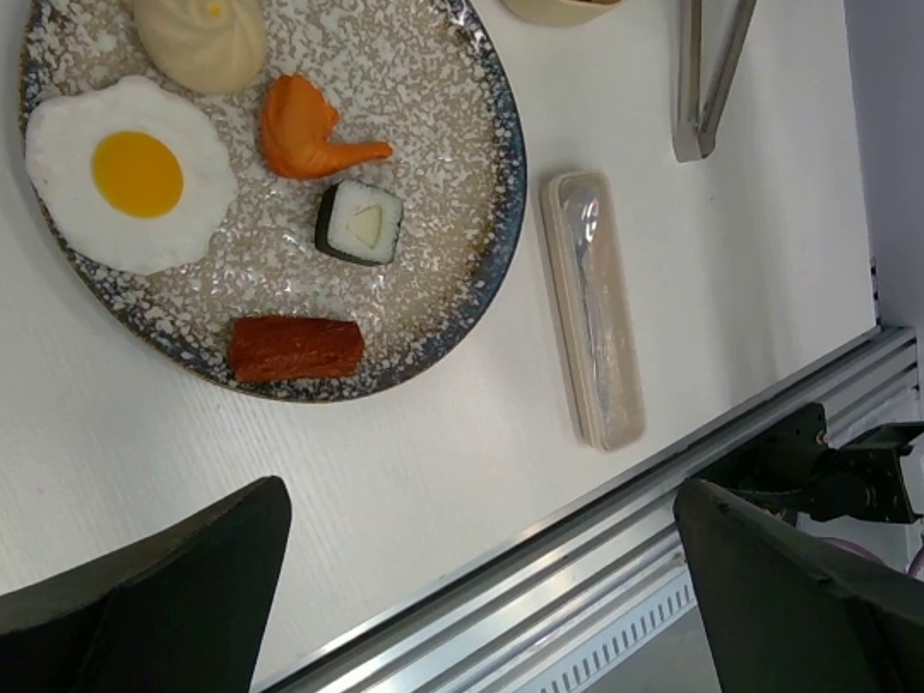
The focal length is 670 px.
Input: Please say if the sushi roll at <358, 230> is on the left or right of the tool.
Output: Confirmed: left.
Input: In which lateral direction, left or right, does the fried egg at <125, 161> sit relative to the gripper?
Output: left
Input: How far does the hand need to go straight ahead to be even with the sushi roll at <358, 230>?
Output: Roughly 22.9 centimeters.
Input: Camera-to-fried egg at <125, 161> range?
Output: About 30.9 centimeters from the camera.
